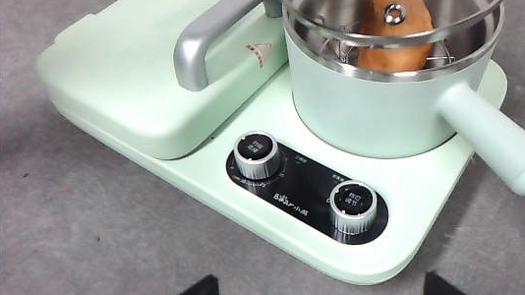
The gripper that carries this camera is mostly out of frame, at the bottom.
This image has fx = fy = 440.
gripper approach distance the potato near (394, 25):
0.230 meters
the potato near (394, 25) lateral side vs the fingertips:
Right
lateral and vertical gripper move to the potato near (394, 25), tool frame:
Right 0.054 meters and up 0.062 meters
